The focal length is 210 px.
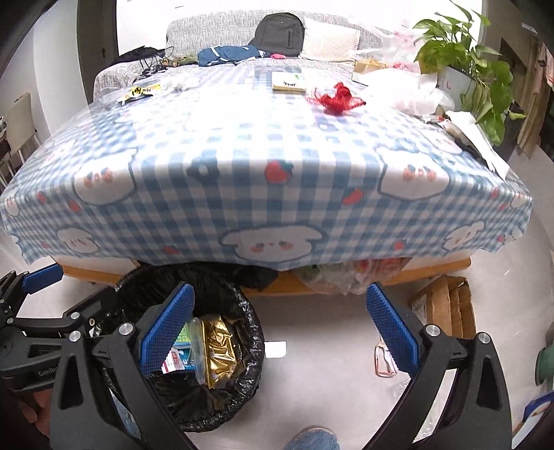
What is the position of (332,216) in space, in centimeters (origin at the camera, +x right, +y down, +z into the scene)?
(5.4, -1.0, 22.6)

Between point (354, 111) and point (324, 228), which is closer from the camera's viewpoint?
point (324, 228)

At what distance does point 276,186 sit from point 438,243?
0.300 m

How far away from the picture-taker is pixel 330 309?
0.546m

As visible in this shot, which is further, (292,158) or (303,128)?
(303,128)

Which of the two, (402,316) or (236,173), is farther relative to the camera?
(236,173)

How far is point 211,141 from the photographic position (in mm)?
189

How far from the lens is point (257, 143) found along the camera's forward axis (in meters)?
0.187

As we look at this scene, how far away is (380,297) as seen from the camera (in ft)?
0.304

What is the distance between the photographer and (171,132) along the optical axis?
20.5 centimetres

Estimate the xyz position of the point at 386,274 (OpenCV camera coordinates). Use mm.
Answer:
(220, 105, 407)

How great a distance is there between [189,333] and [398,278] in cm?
48.1

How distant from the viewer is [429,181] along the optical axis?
0.631ft

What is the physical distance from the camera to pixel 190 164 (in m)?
0.168

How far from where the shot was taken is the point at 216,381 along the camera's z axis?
343mm

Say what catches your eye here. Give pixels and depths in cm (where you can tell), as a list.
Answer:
- torn wrapper (384,360): 44.6 cm
- blue checked cloth (242,155): 17.3 cm
- flat box (289,82): 29.6 cm
- backpack (280,33)
- cardboard box (446,307): 36.4 cm
- red net scrap (336,97)

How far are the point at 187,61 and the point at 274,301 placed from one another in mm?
1501

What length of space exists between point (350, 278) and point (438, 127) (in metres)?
0.357
